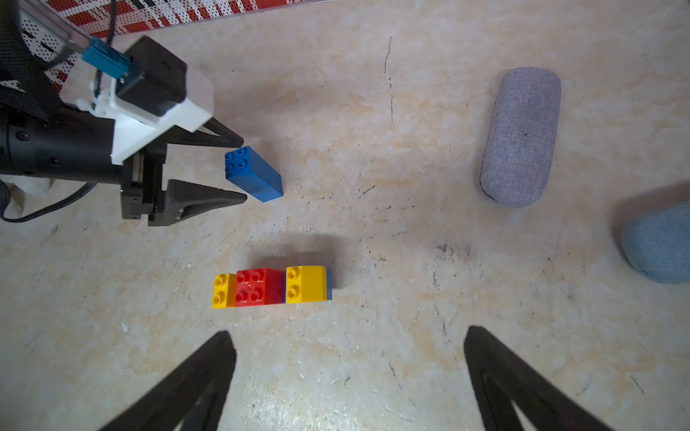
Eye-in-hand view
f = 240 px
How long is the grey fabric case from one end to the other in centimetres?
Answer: 16
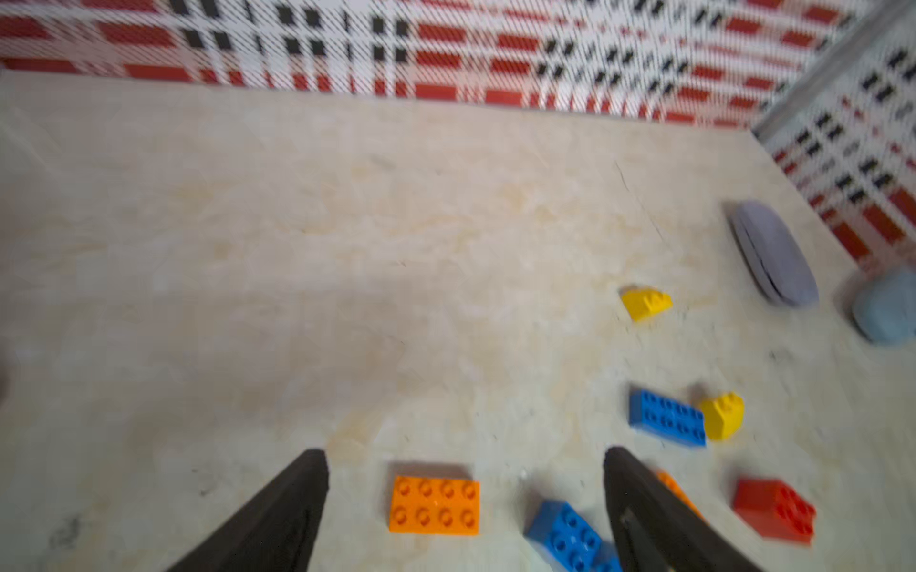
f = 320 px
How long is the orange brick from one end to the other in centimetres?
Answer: 6
